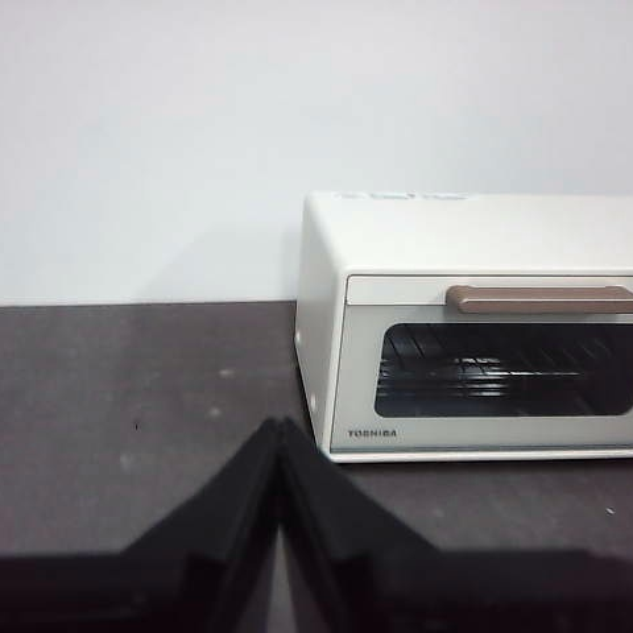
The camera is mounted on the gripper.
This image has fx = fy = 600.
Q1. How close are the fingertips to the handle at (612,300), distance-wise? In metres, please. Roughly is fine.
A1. around 0.38m

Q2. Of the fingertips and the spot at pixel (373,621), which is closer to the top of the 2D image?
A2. the fingertips

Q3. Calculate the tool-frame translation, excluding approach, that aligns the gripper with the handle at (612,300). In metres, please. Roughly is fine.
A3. right: 0.23m, then down: 0.06m

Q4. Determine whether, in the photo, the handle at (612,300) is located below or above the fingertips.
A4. above

